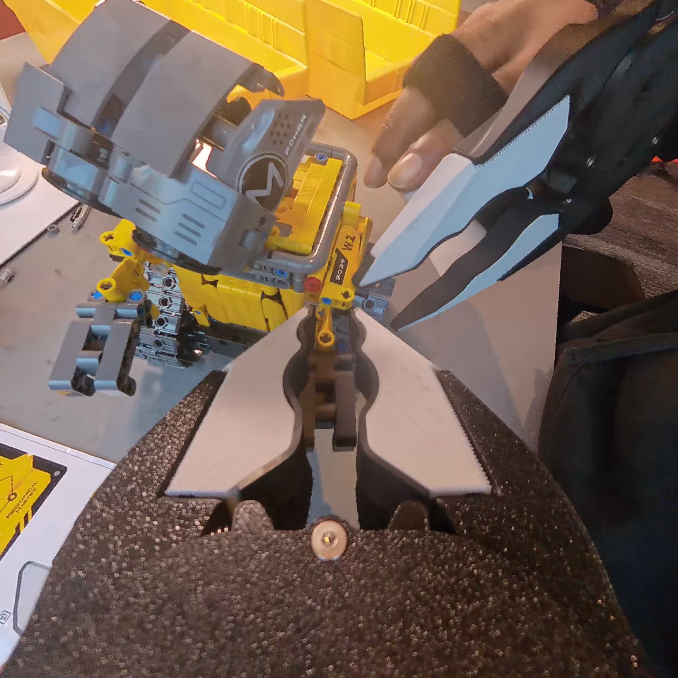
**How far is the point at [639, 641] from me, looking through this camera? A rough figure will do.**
Around 5 inches.

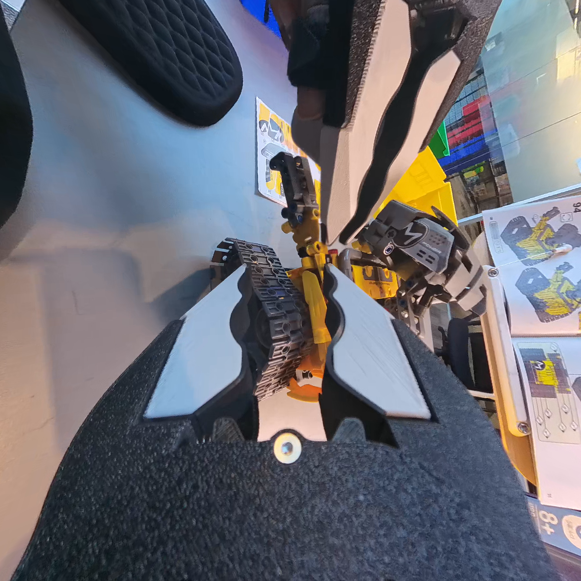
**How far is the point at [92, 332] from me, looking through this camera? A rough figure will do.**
Around 6 inches.

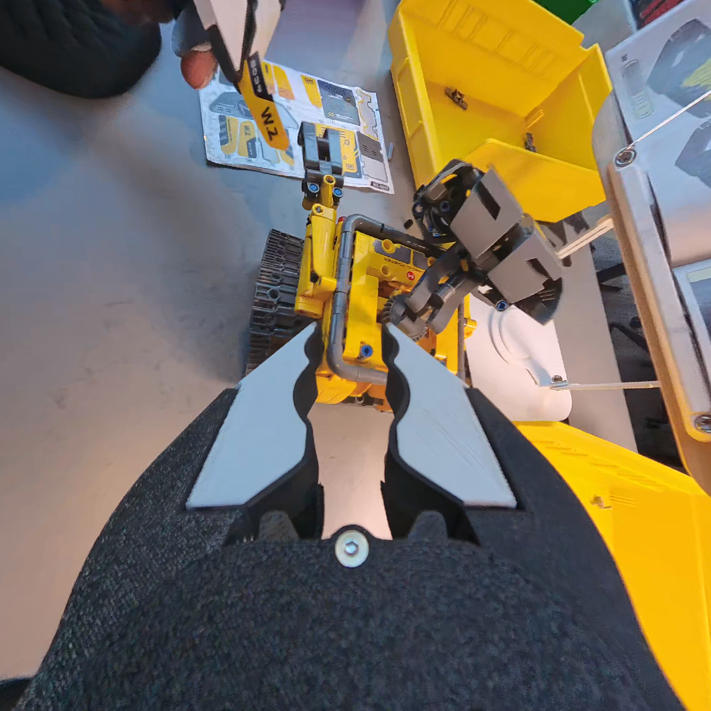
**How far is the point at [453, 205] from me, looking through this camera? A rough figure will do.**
Around 6 inches.

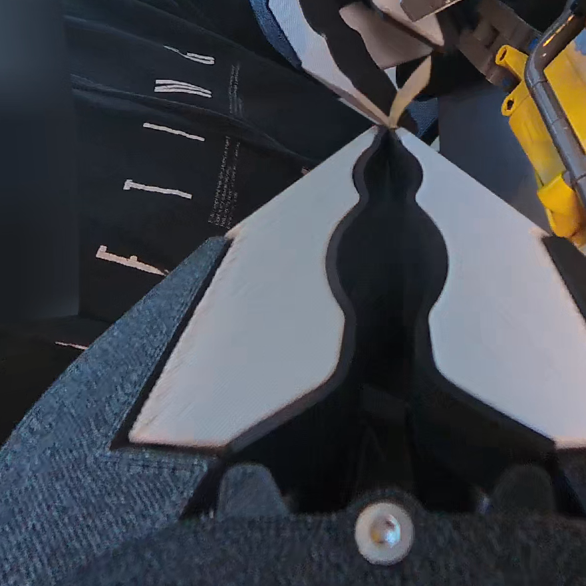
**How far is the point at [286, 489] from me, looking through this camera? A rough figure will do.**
Around 3 inches.

